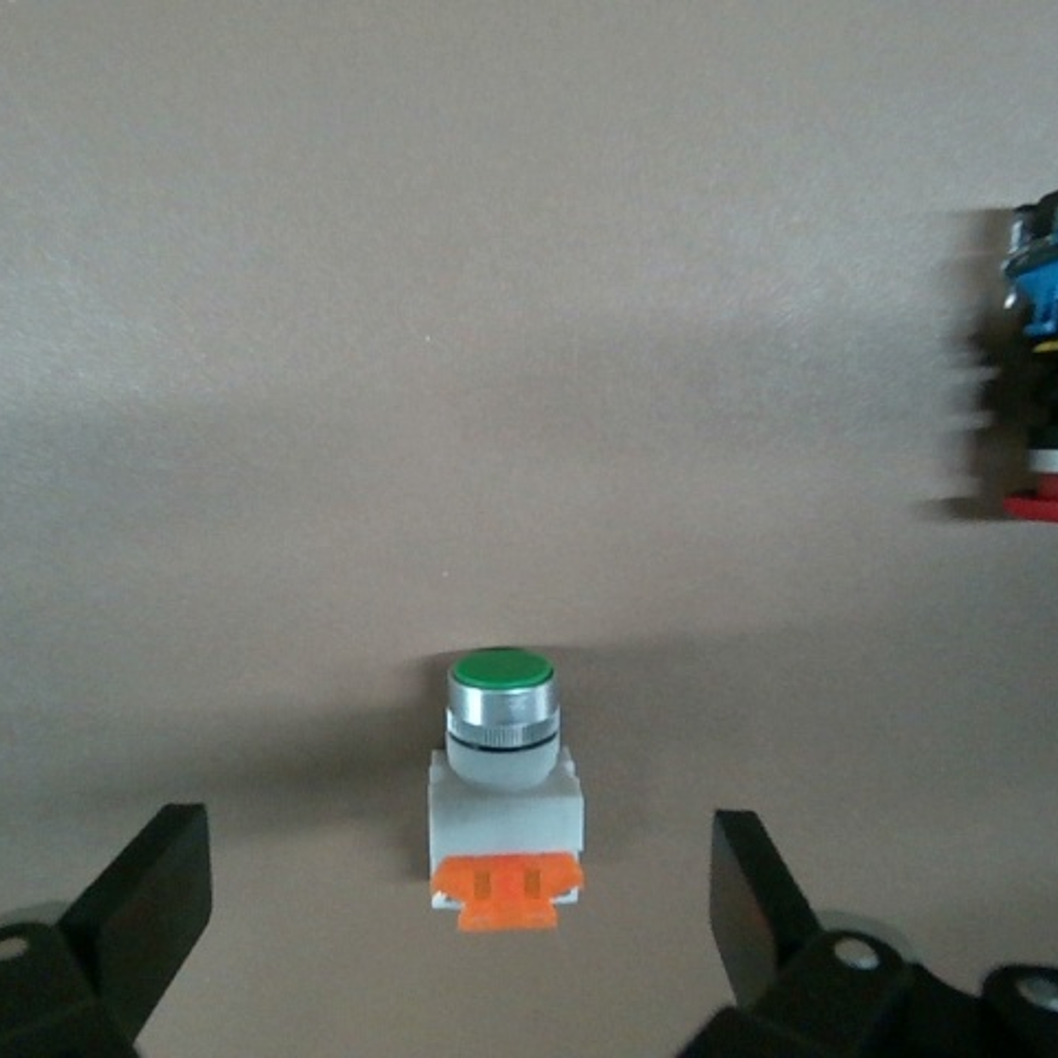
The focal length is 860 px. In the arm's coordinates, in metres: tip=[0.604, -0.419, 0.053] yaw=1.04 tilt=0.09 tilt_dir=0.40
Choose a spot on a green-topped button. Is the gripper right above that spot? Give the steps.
Green-topped button: at (505, 666)
Spot straight below the gripper: (461, 785)
Offset right in the image ≈ 0.011 m
Offset up in the image ≈ 0.024 m
Image right, in the arm's axes = (cos(yaw), sin(yaw)) = (cos(1.04), sin(1.04)) = (0.506, 0.862)
Image up, in the arm's axes = (-sin(yaw), cos(yaw)) = (-0.862, 0.506)
Move = offset right * image right + offset up * image up = 0.011 * (0.506, 0.862) + 0.024 * (-0.862, 0.506) = (-0.015, 0.022) m
New position = tip + move = (0.604, -0.419) + (-0.015, 0.022) = (0.589, -0.397) m
Length of the move = sqrt((-0.015)^2 + 0.022^2) = 0.027 m
Lined up (within 0.02 m)? 0.027 >= 0.02, so no
